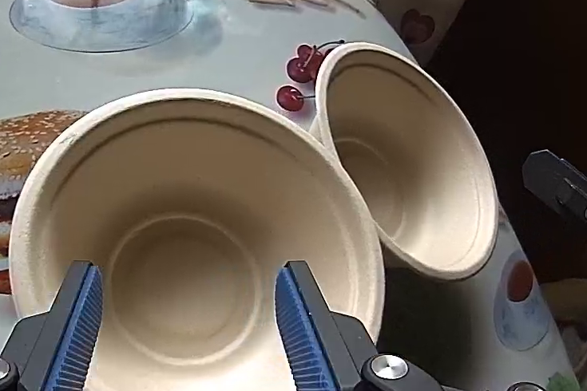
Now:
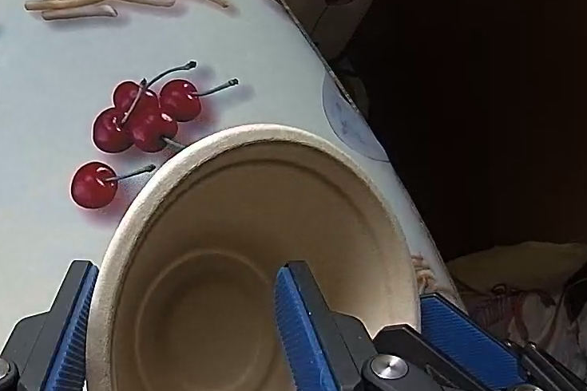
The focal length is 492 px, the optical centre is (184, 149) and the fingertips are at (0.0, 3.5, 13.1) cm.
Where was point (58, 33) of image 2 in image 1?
[259, 10]
